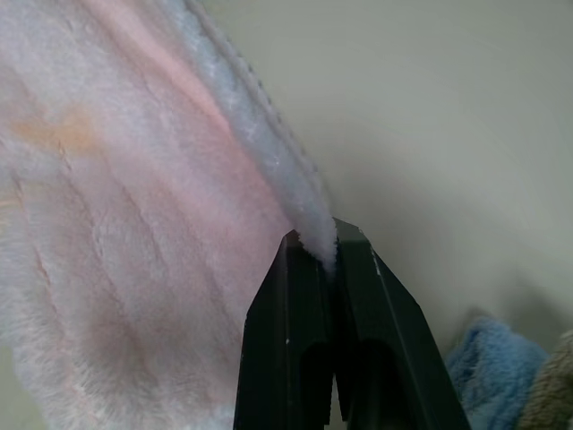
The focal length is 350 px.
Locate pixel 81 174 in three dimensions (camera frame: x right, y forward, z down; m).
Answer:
(-0.067, 0.117, -0.013)

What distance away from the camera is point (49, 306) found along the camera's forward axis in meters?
0.099

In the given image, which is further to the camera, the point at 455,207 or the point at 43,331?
the point at 455,207

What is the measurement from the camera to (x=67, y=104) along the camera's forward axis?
126 millimetres

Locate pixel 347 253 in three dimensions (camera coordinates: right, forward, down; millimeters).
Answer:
(13, 70, 8)

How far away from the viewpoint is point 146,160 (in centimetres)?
11.7

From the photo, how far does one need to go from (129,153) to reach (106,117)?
0.017 meters

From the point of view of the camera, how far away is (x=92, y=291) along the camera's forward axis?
0.330 ft

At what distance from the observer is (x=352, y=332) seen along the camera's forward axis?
60mm

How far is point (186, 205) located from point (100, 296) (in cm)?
3.6

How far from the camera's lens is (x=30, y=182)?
0.115 m

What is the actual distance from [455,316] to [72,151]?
0.162 m

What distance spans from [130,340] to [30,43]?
11.6 cm

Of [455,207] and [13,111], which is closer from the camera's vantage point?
[13,111]

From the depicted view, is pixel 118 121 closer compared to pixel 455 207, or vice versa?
pixel 118 121

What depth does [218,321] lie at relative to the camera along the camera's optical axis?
3.84 inches

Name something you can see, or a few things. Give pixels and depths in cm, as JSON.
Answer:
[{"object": "blue cloth", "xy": [491, 367], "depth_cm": 13.1}, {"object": "towel", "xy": [134, 224], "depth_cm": 11.0}]

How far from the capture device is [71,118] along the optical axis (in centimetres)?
12.5
